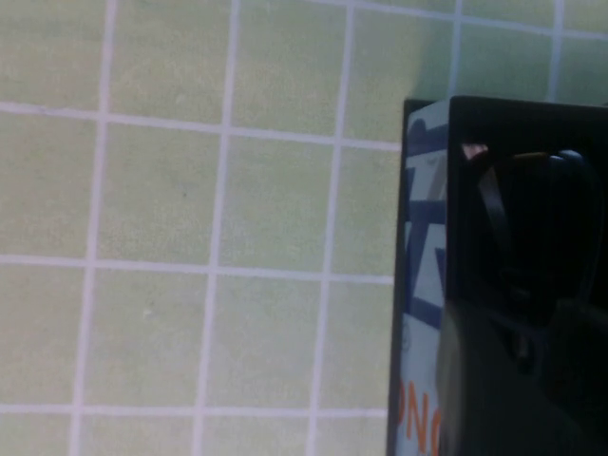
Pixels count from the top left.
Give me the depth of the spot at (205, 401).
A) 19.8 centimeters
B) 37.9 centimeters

A

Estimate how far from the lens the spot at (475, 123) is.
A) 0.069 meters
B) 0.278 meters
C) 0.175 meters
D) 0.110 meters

C

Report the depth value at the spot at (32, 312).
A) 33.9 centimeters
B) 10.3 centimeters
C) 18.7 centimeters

C

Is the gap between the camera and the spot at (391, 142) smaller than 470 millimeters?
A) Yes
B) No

A

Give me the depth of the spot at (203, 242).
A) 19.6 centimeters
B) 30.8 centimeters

A

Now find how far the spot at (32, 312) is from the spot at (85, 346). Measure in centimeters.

2.0 centimeters

